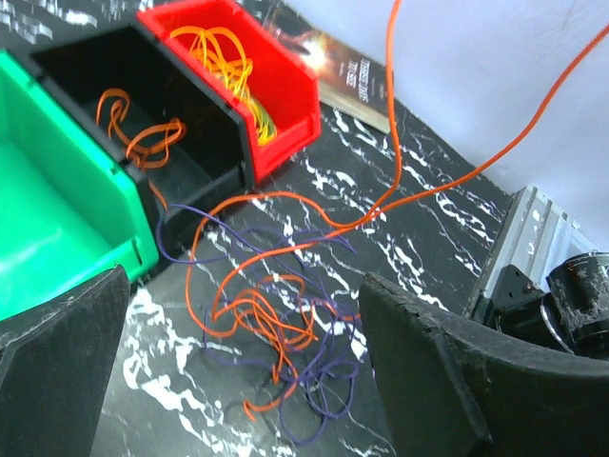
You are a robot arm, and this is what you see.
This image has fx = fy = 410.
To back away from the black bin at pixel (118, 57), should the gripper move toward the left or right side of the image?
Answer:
right
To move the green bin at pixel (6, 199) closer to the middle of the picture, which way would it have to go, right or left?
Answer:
right
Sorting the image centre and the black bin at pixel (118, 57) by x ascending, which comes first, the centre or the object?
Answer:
the object
